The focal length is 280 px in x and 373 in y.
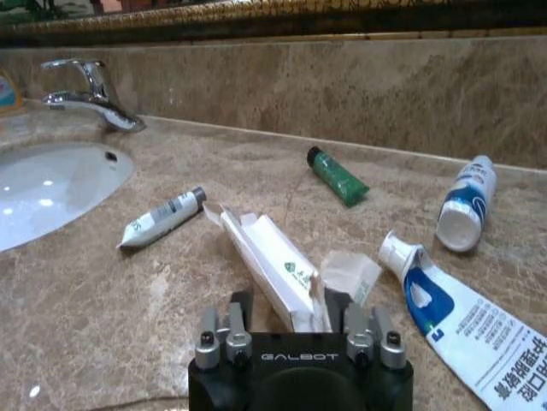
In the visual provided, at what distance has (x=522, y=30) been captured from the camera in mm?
328

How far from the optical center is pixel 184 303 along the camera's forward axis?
261 mm

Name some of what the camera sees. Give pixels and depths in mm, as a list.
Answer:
- long white paper-wrapped packet (265,261): 248 mm

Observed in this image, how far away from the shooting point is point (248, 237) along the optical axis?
0.883 ft

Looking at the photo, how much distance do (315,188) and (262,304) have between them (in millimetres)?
174

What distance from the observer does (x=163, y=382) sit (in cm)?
20.8

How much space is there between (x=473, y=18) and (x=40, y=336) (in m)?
0.540

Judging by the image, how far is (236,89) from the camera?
1.849 feet

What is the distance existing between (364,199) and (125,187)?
1.191 feet

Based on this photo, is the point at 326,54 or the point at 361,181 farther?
the point at 326,54

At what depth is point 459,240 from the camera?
0.881 ft

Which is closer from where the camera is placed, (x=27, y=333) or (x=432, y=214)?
(x=27, y=333)

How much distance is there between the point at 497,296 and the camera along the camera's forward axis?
236 millimetres

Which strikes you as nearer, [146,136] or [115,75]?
[146,136]

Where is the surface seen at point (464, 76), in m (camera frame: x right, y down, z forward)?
(0.252, -0.135, 0.365)

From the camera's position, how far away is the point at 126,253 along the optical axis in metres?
0.321

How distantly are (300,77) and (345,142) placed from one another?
11.6 cm

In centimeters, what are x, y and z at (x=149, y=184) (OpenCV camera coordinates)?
(-19.8, -3.2, 43.9)
